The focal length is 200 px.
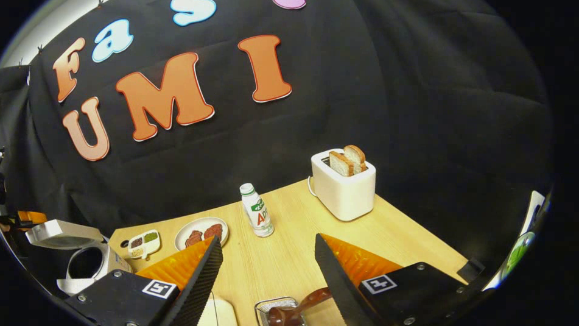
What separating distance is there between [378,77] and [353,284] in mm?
999

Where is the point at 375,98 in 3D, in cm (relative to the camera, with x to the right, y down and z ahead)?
(43.3, -34.7, 84.9)

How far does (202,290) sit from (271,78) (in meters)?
0.762

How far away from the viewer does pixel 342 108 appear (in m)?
0.823

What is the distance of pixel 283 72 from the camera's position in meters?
0.697

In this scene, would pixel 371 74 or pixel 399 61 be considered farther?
pixel 371 74

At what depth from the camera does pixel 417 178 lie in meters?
0.819

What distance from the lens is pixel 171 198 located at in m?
0.757

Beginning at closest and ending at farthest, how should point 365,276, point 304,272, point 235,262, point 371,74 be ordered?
point 365,276 < point 304,272 < point 235,262 < point 371,74

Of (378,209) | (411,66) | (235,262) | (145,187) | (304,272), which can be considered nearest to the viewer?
(304,272)

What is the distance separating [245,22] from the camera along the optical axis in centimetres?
57.5

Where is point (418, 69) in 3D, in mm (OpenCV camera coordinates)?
(569, -428, 609)

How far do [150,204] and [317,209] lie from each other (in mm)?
752

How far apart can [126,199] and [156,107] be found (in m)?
0.539

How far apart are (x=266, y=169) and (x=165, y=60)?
2.185 ft

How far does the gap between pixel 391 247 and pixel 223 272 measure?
442 mm

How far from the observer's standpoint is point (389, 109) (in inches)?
33.63

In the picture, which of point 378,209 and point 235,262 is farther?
point 378,209

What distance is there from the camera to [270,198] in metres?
0.759

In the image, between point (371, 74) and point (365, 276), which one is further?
point (371, 74)

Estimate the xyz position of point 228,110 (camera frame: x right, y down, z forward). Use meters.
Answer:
(-0.230, -0.225, 0.693)

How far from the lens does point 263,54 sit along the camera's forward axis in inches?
25.56

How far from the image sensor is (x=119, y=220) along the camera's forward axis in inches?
28.42
